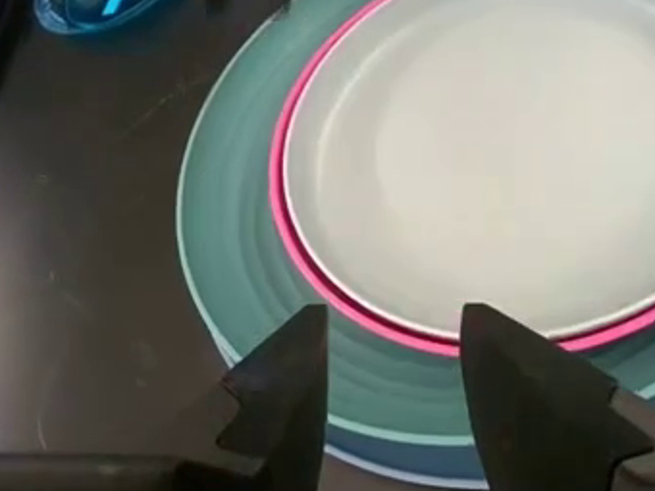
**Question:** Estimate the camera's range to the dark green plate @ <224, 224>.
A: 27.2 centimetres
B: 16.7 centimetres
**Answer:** A: 27.2 centimetres

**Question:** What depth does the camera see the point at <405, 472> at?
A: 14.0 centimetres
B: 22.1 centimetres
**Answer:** B: 22.1 centimetres

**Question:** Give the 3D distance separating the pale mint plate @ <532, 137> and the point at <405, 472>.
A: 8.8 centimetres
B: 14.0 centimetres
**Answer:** B: 14.0 centimetres

